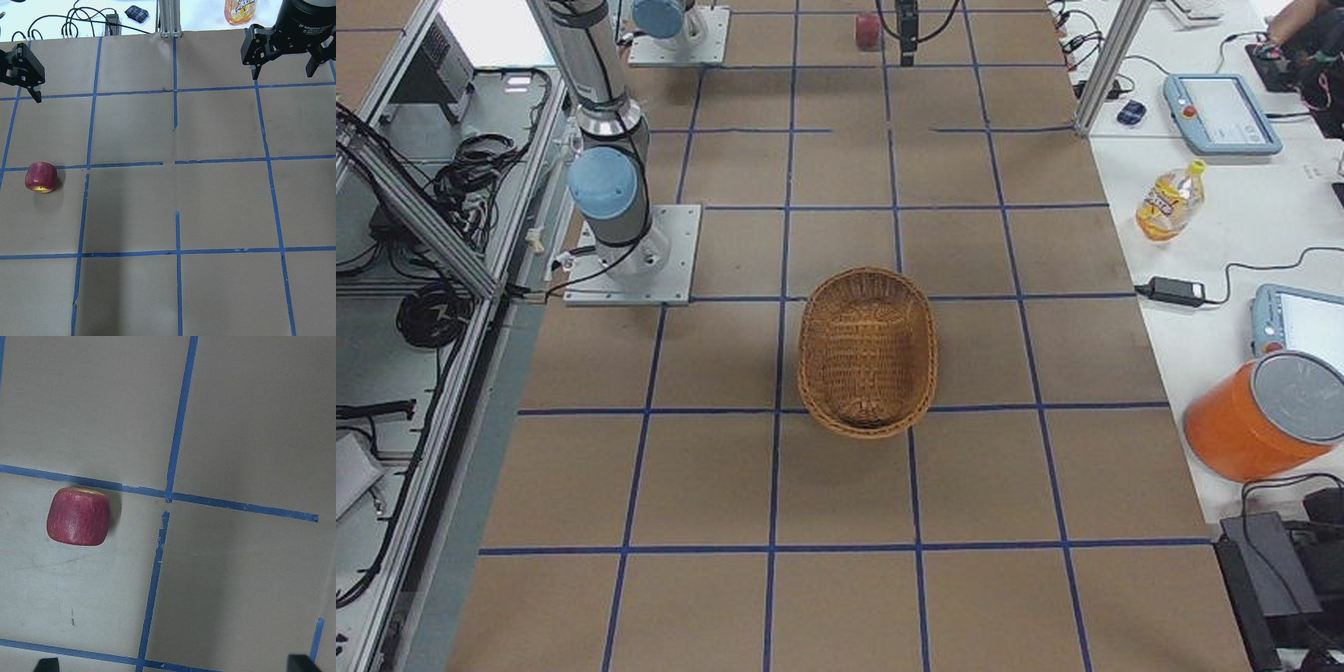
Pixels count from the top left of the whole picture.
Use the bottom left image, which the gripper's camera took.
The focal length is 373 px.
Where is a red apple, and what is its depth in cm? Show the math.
Position in the image: (79, 516)
Edge pixels: (49, 512), (110, 520)
Span in pixels = sqrt((110 - 49)^2 + (520 - 512)^2) = 62 px
True span ≈ 7.3 cm
Distance from the camera = focal length * true span / span in pixels = 373 * 7.3 / 62 = 43.9 cm
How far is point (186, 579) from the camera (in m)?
0.512
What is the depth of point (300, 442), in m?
0.488
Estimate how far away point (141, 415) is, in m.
0.483
